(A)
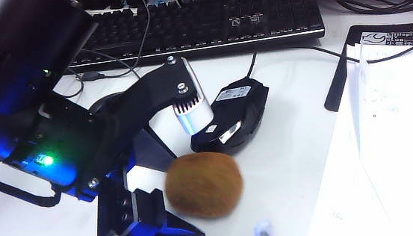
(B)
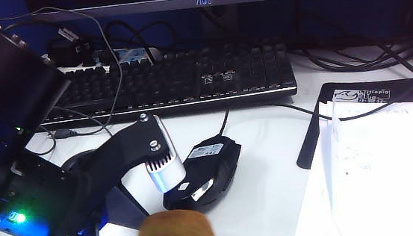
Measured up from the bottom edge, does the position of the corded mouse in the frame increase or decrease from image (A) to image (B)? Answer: Decrease.
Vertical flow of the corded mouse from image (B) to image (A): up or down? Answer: Up.
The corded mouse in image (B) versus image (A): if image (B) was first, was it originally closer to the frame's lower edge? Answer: Yes.
